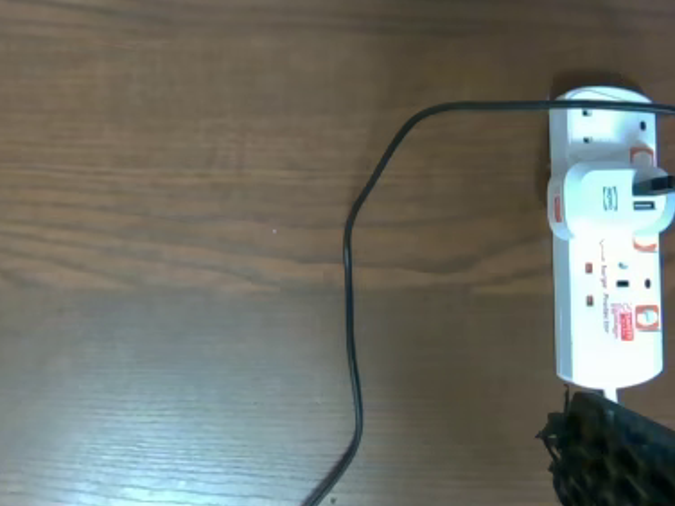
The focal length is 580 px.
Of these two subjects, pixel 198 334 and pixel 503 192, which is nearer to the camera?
pixel 198 334

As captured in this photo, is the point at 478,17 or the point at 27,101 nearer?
the point at 27,101

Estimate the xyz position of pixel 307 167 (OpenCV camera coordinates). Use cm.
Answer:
(-2.3, -6.3, 43.3)

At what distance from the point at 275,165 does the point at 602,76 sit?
249mm

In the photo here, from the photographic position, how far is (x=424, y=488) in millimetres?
437

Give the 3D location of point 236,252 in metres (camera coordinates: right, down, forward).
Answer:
(-0.076, -0.001, 0.425)

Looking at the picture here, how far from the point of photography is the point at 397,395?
1.432 ft

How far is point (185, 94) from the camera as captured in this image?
0.424 meters

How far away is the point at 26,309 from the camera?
1.331 ft

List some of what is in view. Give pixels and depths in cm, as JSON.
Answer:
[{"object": "white power strip", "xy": [607, 270], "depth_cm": 42.9}]

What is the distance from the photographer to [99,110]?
0.416m

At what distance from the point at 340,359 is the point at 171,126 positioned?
0.700 feet

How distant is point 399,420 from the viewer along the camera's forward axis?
0.436 meters

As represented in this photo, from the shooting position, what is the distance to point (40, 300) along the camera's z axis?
0.407 metres

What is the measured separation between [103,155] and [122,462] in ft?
0.752

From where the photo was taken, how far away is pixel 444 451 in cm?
44.0

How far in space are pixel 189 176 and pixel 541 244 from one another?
26.2 centimetres
